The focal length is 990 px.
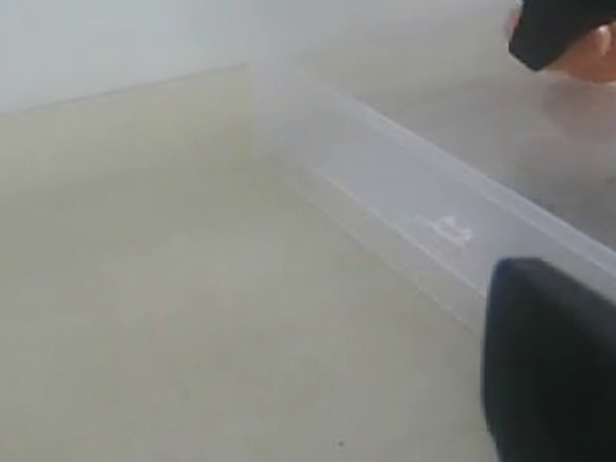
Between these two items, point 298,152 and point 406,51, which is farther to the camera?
point 406,51

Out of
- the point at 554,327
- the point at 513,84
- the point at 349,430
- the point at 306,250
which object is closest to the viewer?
the point at 554,327

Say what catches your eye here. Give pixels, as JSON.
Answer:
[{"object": "clear box", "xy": [448, 227]}]

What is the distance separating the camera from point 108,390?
16.84 inches

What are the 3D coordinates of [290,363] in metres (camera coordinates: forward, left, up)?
(0.439, 0.008, -0.056)

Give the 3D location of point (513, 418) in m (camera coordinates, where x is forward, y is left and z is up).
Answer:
(0.118, -0.022, -0.020)

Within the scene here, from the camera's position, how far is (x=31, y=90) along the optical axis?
2.127 feet

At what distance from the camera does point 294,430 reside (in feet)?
1.33

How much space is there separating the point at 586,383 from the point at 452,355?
0.34m

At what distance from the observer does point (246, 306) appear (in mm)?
473

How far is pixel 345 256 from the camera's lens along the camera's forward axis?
505 mm

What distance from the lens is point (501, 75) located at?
65.2 centimetres

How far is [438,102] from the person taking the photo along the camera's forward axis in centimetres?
62.5

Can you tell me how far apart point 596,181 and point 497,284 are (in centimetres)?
44.3

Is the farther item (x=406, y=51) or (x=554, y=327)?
(x=406, y=51)

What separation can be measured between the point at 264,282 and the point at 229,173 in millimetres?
109

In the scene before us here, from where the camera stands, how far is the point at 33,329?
464 millimetres

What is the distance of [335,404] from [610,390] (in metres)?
0.33
